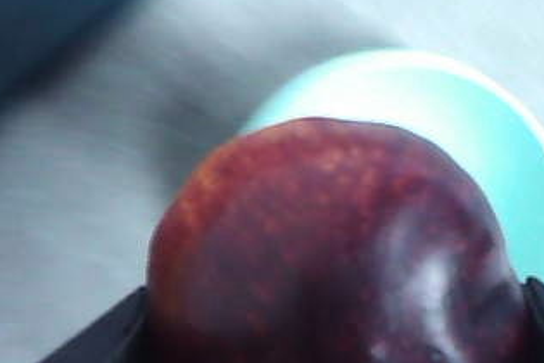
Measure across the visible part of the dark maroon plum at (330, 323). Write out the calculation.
Real span ≈ 5.0 cm
Endpoints: (153, 331), (525, 315)
Apparent span = √((525 − 153)² + (331 − 315)²) = 372 px
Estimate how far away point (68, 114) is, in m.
0.29
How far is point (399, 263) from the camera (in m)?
0.10
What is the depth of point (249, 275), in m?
0.10
